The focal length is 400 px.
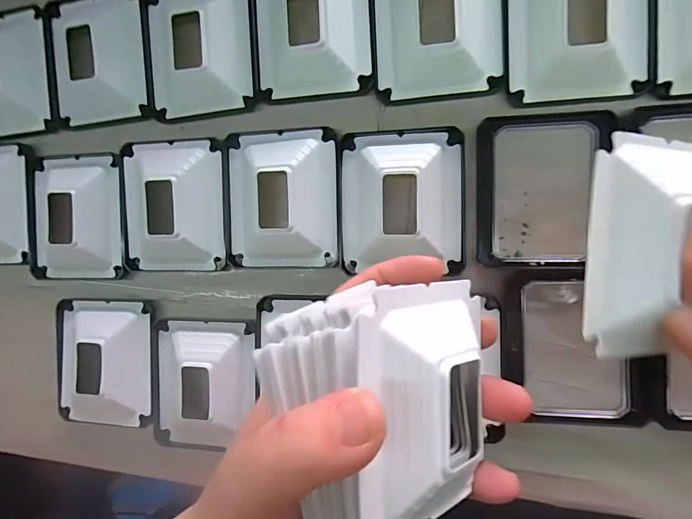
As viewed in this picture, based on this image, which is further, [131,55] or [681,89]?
[131,55]

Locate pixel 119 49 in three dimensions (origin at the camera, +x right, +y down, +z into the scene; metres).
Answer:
(-0.135, -0.125, 0.241)

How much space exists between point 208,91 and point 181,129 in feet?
0.103

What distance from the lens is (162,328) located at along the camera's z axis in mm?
252

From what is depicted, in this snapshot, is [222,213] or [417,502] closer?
[417,502]

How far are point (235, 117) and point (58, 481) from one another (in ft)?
2.094

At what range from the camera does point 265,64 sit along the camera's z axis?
0.767 ft

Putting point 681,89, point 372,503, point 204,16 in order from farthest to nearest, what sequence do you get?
point 204,16 → point 681,89 → point 372,503

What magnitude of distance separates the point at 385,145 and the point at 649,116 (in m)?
0.132

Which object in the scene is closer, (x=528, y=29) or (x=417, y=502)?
(x=417, y=502)

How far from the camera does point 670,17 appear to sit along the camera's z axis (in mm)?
198

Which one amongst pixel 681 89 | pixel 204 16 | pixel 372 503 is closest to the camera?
pixel 372 503

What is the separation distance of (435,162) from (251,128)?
0.356ft

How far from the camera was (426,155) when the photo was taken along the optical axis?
0.702ft

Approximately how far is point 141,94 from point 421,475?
0.256 meters

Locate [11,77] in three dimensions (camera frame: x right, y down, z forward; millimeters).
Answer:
(-210, -114, 253)

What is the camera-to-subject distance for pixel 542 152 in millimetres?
212

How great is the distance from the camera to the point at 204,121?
244 mm

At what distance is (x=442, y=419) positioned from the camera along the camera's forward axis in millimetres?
119

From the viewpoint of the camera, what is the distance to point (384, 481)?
0.390 feet

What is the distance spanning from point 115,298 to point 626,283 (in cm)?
27.0

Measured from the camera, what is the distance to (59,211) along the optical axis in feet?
0.816

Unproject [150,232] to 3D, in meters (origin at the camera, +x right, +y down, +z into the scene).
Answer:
(-0.116, -0.016, 0.240)
